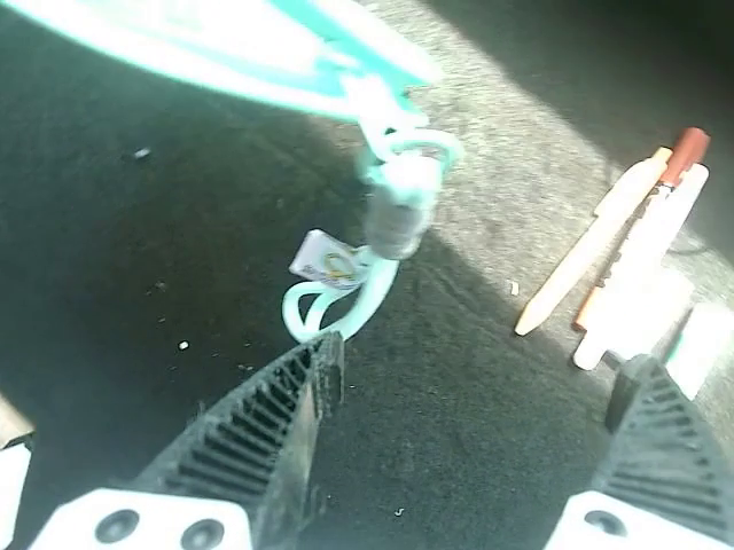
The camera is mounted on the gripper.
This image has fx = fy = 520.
Now find how far the surface at (400, 23) is from the surface at (37, 507). (in meters) Answer in JSON.
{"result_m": 0.337}
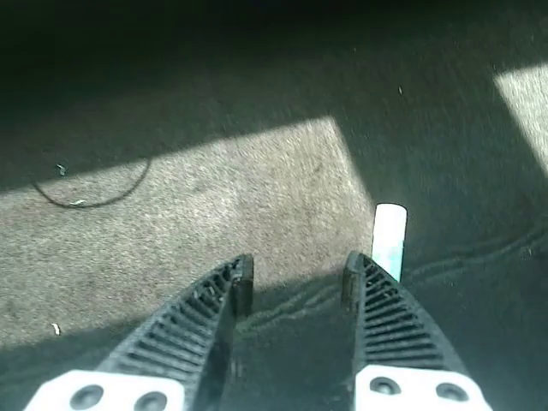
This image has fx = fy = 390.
Now find how far the surface at (152, 15) is from the surface at (276, 263). (in meters) Answer in JSON.
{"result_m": 0.237}
